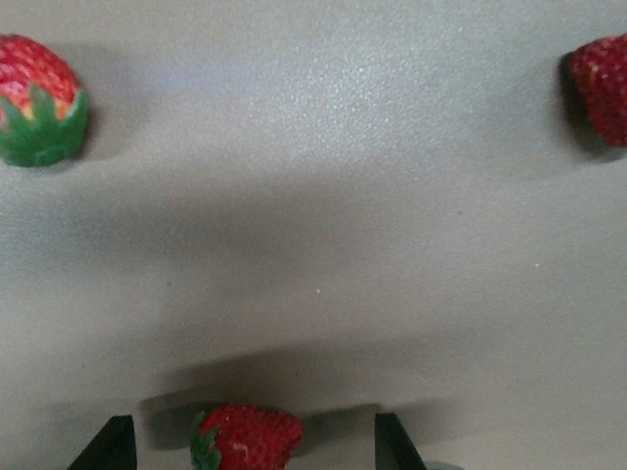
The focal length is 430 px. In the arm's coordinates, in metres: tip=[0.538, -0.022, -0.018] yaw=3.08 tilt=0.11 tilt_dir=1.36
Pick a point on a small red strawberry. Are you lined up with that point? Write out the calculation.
Small red strawberry: pixel (604, 66)
Spot straight below the gripper: (255, 424)
Offset right in the picture: about 0.095 m
Offset up in the picture: about 0.121 m
Picture right, in the arm's axes = (cos(yaw), sin(yaw)) = (cos(3.08), sin(3.08)) = (-0.998, 0.062)
Picture up, in the arm's axes = (-sin(yaw), cos(yaw)) = (-0.062, -0.998)
Move = offset right * picture right + offset up * picture up = 0.095 * (-0.998, 0.062) + 0.121 * (-0.062, -0.998) = (-0.102, -0.115) m
Target = tip + move = (0.538, -0.022) + (-0.102, -0.115) = (0.436, -0.137) m
Length of the move = sqrt((-0.102)^2 + (-0.115)^2) = 0.154 m
Lined up (within 0.02 m)? 0.154 >= 0.02, so no
